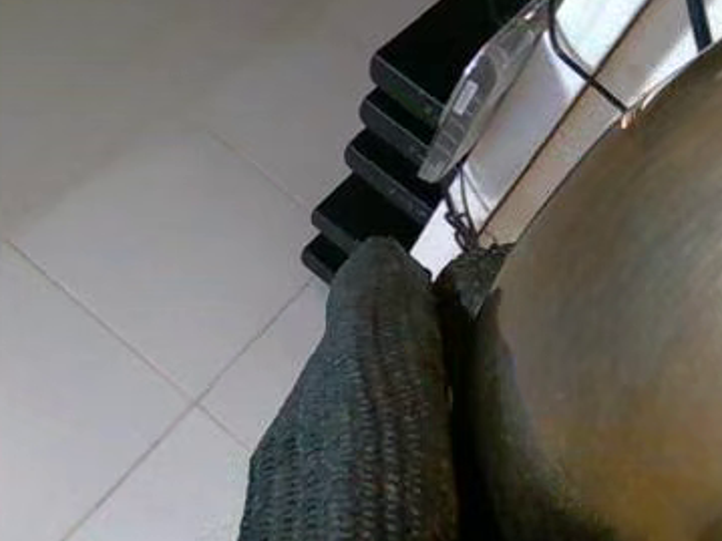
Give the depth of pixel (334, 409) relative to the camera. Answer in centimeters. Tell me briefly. Around 6.4 centimeters.
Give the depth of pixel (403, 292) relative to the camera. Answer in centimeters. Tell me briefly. Around 7.4 centimeters.
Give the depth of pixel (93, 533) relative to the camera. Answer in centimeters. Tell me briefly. Around 84.1 centimeters.
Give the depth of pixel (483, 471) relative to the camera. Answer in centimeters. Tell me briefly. Around 6.6 centimeters.
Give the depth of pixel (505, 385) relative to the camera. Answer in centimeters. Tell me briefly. Around 6.5 centimeters.
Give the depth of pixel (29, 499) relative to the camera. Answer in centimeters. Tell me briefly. Around 84.7 centimeters.
